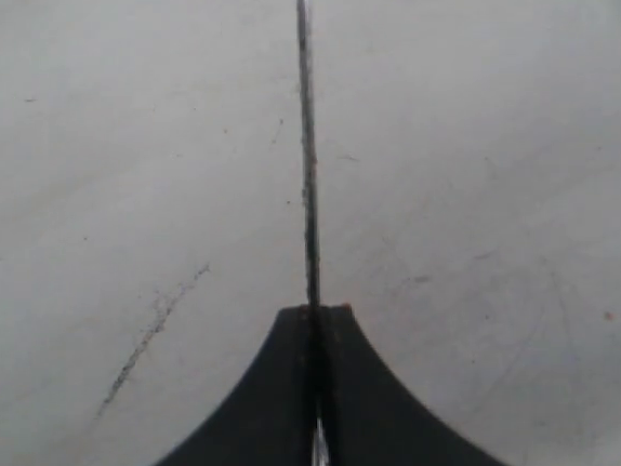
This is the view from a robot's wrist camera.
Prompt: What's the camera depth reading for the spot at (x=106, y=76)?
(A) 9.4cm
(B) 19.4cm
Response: B

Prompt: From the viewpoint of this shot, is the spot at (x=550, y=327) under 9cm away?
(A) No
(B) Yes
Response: A

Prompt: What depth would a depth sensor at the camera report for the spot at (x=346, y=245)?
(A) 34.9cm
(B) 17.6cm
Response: B

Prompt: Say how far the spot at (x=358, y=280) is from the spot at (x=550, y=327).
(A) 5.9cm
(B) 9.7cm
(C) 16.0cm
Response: A

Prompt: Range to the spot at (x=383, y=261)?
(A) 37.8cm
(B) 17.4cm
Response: B

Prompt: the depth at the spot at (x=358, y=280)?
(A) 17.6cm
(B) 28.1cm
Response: A

